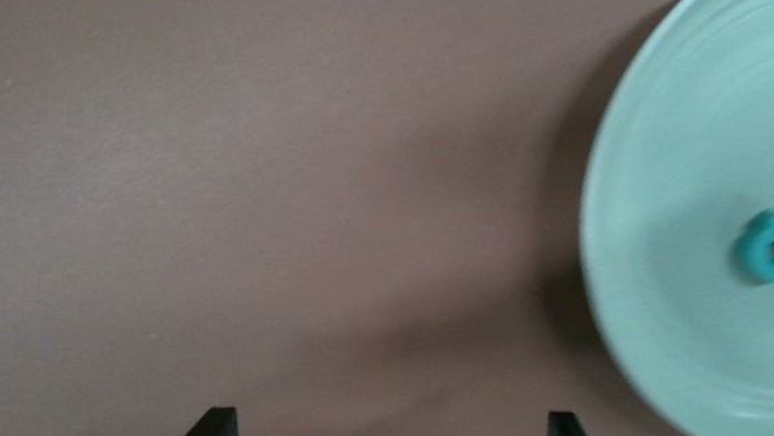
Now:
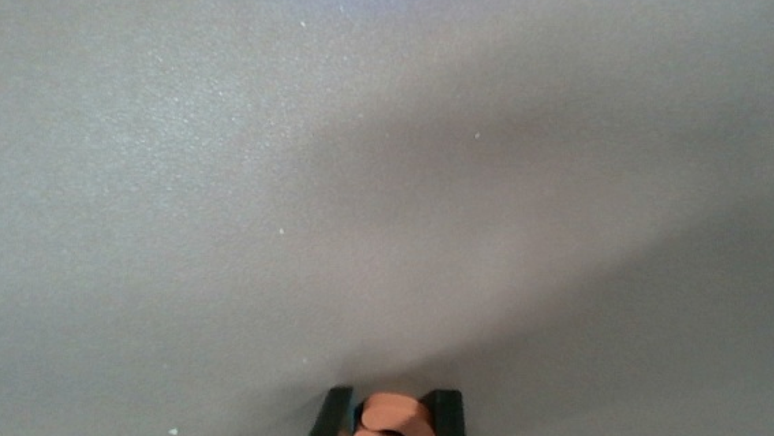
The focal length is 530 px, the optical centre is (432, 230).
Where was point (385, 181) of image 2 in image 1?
[222, 302]
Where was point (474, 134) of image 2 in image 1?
[280, 272]
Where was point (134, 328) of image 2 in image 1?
[51, 402]
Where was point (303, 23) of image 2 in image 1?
[161, 200]
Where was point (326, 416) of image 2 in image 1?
on the gripper
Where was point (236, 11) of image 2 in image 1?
[116, 192]
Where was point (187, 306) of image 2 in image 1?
[89, 386]
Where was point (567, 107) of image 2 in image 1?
[343, 254]
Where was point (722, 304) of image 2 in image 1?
[462, 384]
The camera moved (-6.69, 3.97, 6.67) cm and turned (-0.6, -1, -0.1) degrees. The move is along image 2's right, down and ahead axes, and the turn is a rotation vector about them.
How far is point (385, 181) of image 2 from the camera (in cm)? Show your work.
Match in image 1: (222, 302)
Lens distortion: small
Corrected for the turn = (222, 302) rotated by (0.6, 1, 0.1) degrees = (233, 296)
Disparity in x = 233 − 385 = -152 px
Pixels from centre = 233 − 432 = -199 px
Depth = (focal length × move right − pixels from centre × move ahead) ÷ disparity = (530 × (-6.69) − (-199) × 6.67) ÷ (-152) = (-3545.7 − (-1327.33)) ÷ (-152) = -2218.37 ÷ (-152) = 14.6 cm
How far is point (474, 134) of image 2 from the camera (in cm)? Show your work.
Match in image 1: (280, 272)
Lens distortion: small
Corrected for the turn = (280, 272) rotated by (0.6, 1, 0.1) degrees = (290, 266)
Disparity in x = 290 − 474 = -184 px
Pixels from centre = 290 − 432 = -142 px
Depth = (focal length × move right − pixels from centre × move ahead) ÷ disparity = (530 × (-6.69) − (-142) × 6.67) ÷ (-184) = (-3545.7 − (-947.14)) ÷ (-184) = -2598.56 ÷ (-184) = 14.1 cm
